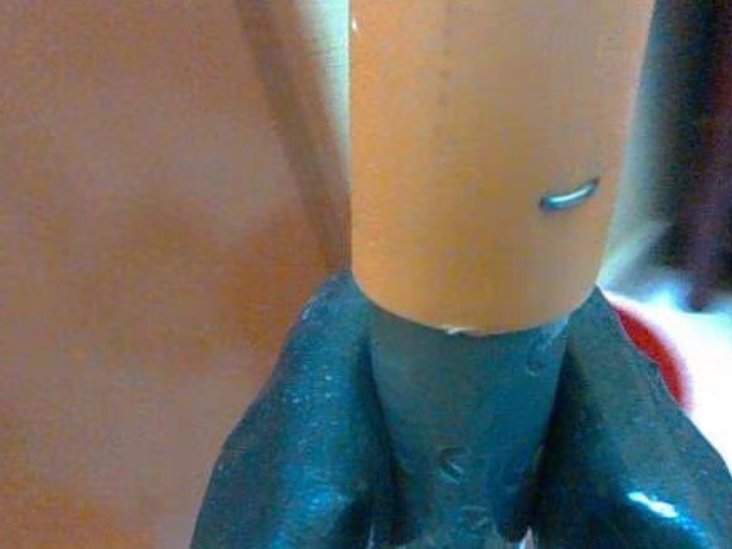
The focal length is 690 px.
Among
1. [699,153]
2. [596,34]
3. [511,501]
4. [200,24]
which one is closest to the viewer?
[596,34]

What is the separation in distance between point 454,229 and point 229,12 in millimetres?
461

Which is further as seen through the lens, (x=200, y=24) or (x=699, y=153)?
(x=699, y=153)

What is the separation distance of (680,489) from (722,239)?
0.953m

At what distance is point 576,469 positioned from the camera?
0.064 meters

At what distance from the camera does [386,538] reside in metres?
0.076

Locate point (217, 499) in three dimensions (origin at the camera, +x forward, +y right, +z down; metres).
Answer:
(0.062, -0.013, 0.020)

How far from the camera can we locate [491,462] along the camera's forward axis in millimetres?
68

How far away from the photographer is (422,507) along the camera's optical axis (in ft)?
0.243

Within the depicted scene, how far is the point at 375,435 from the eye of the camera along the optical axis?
0.220 ft

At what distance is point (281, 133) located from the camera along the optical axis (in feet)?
1.795

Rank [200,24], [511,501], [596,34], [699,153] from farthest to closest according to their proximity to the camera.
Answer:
1. [699,153]
2. [200,24]
3. [511,501]
4. [596,34]

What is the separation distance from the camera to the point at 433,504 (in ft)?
0.239

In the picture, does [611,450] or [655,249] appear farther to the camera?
[655,249]

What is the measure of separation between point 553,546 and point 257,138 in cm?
49.3

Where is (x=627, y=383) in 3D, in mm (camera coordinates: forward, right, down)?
(66, 25, 11)

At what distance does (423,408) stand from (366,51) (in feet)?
0.108

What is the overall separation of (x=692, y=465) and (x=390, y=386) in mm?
28

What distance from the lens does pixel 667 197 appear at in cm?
91.8

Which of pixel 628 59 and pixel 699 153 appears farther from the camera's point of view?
pixel 699 153

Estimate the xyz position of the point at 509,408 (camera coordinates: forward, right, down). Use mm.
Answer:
(65, 14, 13)

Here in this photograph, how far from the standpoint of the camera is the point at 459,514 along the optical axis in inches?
2.87
